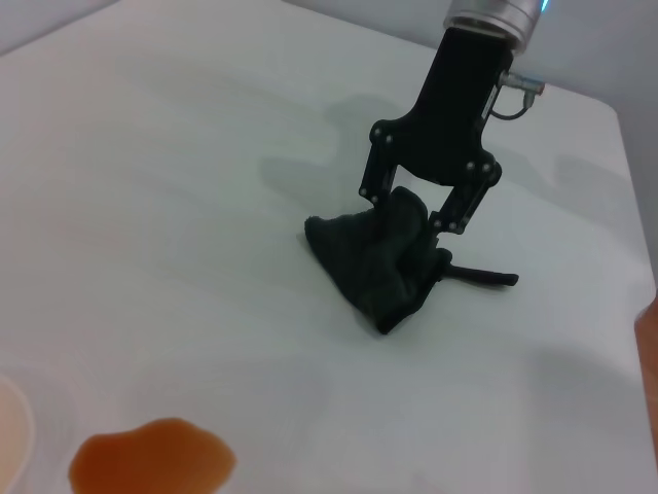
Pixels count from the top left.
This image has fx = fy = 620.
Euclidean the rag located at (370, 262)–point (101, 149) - 231 millimetres
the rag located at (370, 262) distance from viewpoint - 423 millimetres
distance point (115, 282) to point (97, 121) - 192 millimetres
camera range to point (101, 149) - 489 millimetres
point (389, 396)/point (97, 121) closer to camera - Point (389, 396)
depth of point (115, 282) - 386 millimetres
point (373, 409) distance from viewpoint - 355 millimetres
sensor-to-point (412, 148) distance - 399 millimetres
